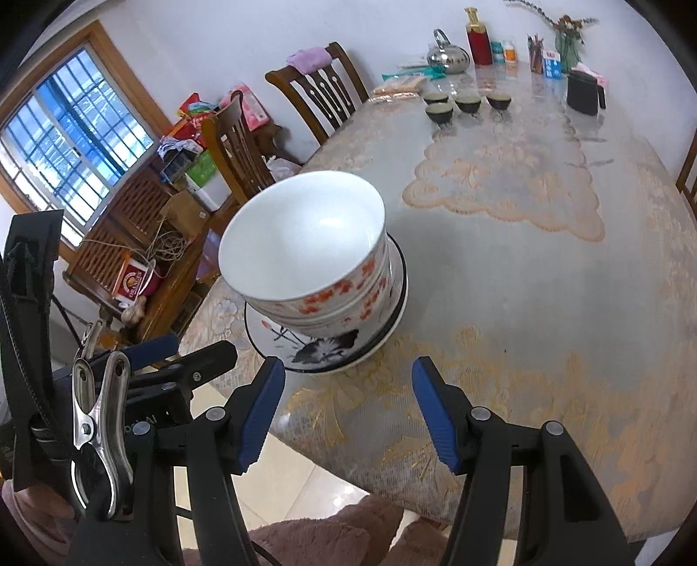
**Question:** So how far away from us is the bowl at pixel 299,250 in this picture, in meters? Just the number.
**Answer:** 0.207

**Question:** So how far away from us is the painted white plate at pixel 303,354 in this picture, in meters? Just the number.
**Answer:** 0.257

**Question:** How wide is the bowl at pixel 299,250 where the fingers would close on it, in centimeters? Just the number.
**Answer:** 11.5

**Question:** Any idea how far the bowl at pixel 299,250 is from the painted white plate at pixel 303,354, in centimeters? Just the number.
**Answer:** 10.6

